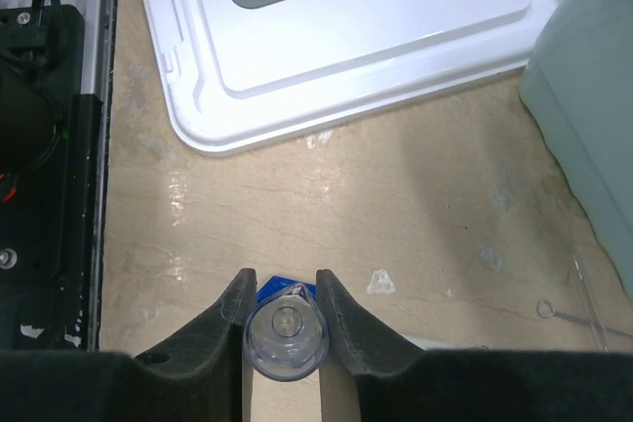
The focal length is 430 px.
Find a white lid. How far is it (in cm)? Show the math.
Position in the image: (290, 65)
Opposite edges: (161, 73), (499, 73)
Apparent span = 499 − 161 = 338 px
Actual span ≈ 22.5 cm
Distance from the camera = focal length × actual span / apparent span = 430 × 22.5 / 338 = 28.6 cm
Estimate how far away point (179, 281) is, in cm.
27.2
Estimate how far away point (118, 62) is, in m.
0.31
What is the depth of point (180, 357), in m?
0.07
